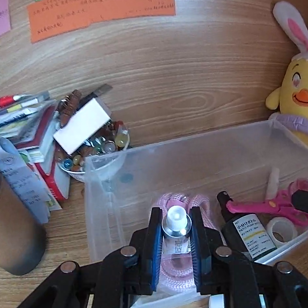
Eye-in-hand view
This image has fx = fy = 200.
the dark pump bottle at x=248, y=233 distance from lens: 0.154 m
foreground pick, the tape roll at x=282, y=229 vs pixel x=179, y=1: the tape roll at x=282, y=229
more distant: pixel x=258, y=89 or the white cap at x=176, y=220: pixel x=258, y=89
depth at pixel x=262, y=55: 0.291 m
